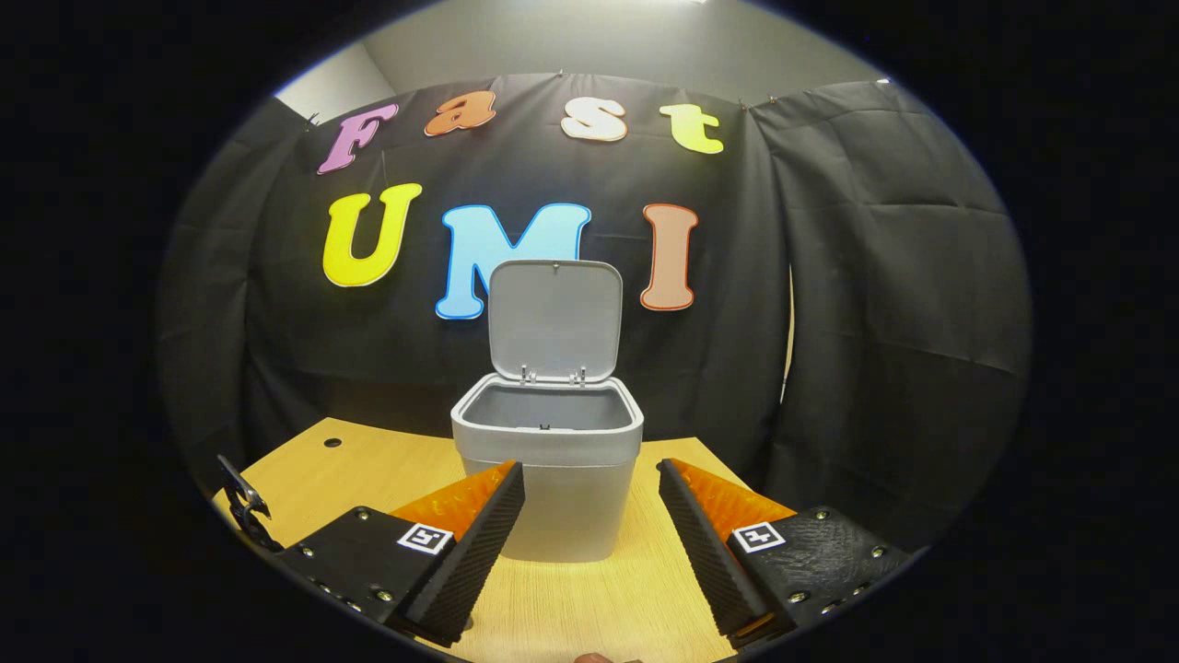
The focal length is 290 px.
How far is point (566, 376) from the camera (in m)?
0.430
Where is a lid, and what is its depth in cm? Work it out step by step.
Position in the image: (554, 318)
Edges: (488, 322), (621, 322)
Size in pixels = 621 - 488 = 133 px
Real size ~ 18.8 cm
Distance = focal length * real size / size in pixels = 290 * 18.8 / 133 = 41.0 cm
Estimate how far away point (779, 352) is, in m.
0.659
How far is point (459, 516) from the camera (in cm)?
8.4
